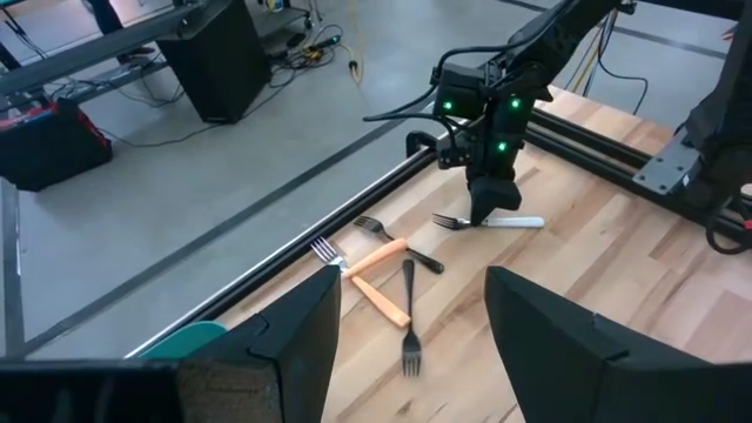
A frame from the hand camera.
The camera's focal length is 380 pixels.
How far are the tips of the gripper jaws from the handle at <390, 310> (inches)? About 16.6 inches from the handle at <390, 310>.
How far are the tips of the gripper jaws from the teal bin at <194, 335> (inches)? About 15.7 inches from the teal bin at <194, 335>.
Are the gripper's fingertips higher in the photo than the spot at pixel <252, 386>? Yes.
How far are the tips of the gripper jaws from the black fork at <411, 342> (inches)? About 16.0 inches from the black fork at <411, 342>.
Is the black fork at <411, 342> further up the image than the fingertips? No.
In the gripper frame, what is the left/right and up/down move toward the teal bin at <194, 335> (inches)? It's 8.6 inches to the left and 8.5 inches down in the gripper's frame.
